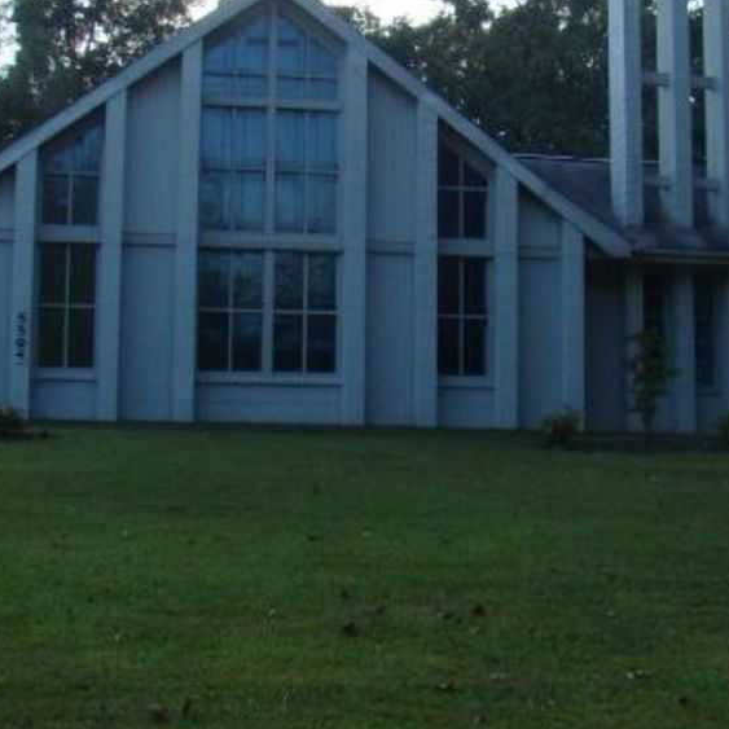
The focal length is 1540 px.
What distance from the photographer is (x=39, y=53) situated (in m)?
48.4

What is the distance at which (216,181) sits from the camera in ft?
97.5

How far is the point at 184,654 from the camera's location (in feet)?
23.3

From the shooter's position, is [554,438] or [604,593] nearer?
[604,593]

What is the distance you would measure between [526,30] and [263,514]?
39.6 m

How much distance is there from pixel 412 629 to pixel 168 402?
21.8m

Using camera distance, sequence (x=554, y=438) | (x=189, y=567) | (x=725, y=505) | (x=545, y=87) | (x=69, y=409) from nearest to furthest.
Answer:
(x=189, y=567) < (x=725, y=505) < (x=554, y=438) < (x=69, y=409) < (x=545, y=87)

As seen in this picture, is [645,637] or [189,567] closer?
[645,637]

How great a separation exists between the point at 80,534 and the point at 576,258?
20.0 meters

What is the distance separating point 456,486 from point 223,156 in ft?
50.9

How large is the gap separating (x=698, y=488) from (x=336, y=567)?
7109 millimetres

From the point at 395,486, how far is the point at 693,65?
3890 centimetres

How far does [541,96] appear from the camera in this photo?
4888cm

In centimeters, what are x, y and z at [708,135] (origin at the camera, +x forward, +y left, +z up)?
(3209, -727, 483)

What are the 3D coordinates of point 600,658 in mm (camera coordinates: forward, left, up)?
(7202, -1100, -1371)

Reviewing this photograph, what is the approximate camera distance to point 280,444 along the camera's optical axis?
21.7 m

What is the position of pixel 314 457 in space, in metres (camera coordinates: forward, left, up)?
(19.08, 0.62, -1.15)

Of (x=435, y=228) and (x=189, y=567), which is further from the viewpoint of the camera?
(x=435, y=228)

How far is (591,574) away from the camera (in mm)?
9514

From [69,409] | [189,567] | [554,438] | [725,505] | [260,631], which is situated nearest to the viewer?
[260,631]

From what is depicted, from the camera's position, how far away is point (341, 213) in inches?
1170

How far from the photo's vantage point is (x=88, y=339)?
95.9 ft

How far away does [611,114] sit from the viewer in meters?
32.0
